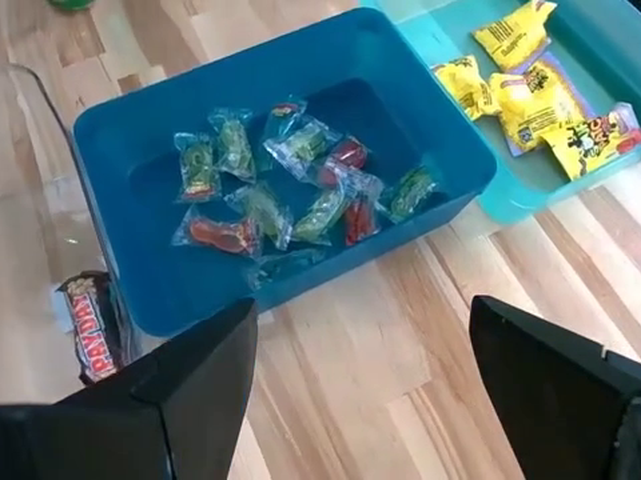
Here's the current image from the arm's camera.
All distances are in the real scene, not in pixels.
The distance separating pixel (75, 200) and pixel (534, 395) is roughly 15.0 inches.
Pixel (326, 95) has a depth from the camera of 15.7 inches.
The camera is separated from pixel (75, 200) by 14.4 inches.
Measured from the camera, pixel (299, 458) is 11.2 inches away.
